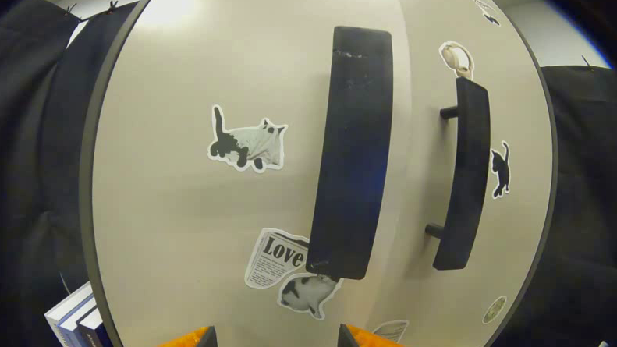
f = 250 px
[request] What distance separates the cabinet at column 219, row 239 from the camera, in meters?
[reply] 0.143 meters
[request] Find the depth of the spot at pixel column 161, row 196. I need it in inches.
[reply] 5.5 inches
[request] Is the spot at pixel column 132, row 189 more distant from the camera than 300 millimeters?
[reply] nope
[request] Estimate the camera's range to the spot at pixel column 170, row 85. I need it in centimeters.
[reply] 13.7 centimeters
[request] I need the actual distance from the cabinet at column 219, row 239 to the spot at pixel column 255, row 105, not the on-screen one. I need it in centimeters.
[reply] 9.7 centimeters
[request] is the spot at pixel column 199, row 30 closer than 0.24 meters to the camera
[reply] yep
